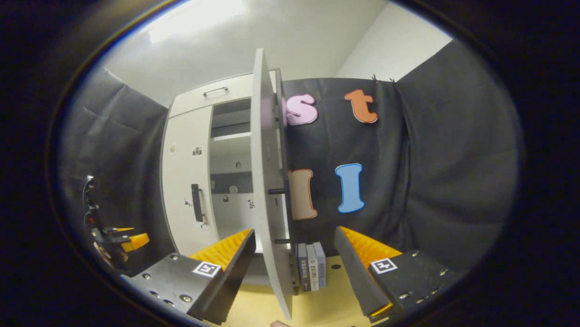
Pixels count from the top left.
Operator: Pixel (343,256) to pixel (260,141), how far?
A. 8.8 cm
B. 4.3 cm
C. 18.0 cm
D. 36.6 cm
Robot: C
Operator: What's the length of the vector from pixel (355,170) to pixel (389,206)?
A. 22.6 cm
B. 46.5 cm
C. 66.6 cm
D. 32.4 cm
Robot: D
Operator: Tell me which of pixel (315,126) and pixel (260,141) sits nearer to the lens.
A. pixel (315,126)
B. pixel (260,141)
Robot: B
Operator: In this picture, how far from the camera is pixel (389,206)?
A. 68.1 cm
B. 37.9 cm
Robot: A
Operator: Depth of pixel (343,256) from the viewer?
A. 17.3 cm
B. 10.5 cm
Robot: B
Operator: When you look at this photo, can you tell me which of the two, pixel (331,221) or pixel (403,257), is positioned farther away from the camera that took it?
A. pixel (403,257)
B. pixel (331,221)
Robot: B
